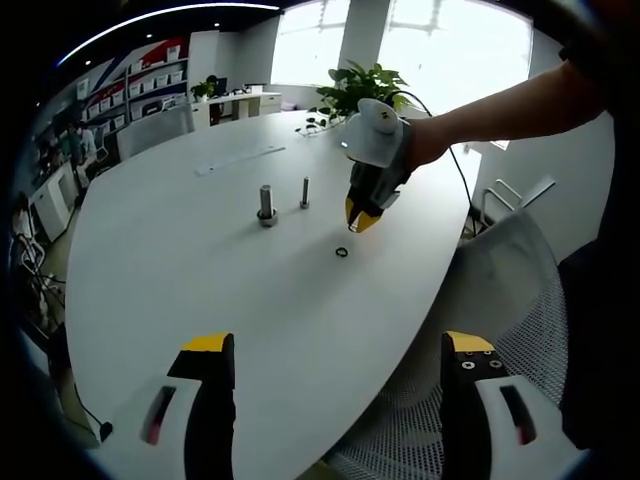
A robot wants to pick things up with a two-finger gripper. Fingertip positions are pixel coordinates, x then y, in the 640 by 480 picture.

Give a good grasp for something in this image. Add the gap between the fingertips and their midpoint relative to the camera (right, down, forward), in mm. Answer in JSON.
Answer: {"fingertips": [[251, 206], [281, 202]], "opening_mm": 50, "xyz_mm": [-103, -64, 321]}

